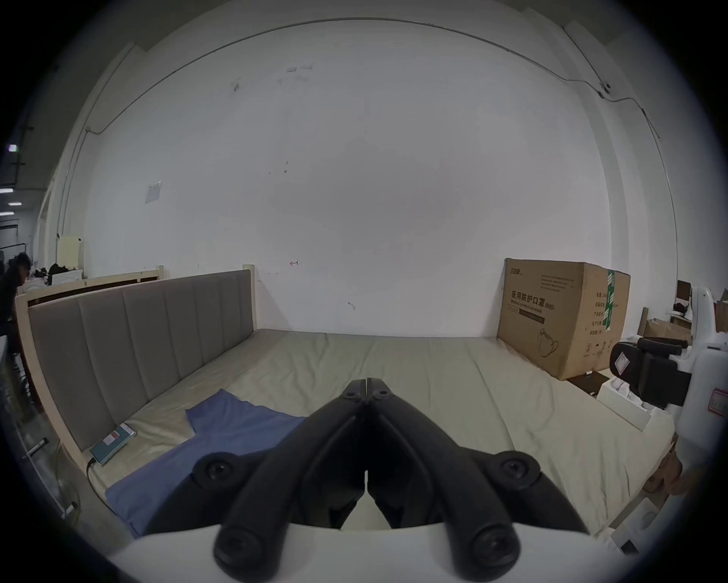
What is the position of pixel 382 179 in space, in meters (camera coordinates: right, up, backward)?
(0.100, 0.622, -1.081)

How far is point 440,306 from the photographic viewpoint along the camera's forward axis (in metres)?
1.18

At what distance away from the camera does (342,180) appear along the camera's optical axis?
108.7 cm

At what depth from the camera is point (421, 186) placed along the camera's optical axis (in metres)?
1.08

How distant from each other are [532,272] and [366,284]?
900 millimetres

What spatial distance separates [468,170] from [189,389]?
1.67 meters

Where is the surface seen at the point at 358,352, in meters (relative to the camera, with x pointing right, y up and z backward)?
(-0.028, -0.270, -0.955)

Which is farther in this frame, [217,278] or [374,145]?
[374,145]

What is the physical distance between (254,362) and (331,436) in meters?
0.87

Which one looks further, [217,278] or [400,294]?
[400,294]

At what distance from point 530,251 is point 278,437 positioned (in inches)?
61.76

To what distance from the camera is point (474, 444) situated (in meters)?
0.39

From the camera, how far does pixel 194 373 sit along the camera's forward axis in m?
0.61

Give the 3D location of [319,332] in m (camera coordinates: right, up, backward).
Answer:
(-0.259, -0.230, -1.206)

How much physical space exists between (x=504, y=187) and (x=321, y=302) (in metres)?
1.32

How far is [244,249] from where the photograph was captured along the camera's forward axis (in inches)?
45.22

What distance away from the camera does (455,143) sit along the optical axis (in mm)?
1026

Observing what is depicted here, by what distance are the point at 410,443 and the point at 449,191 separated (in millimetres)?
1284

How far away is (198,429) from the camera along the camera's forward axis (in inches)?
14.26

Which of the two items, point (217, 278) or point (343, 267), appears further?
point (343, 267)

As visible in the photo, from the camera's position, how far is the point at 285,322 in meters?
1.20
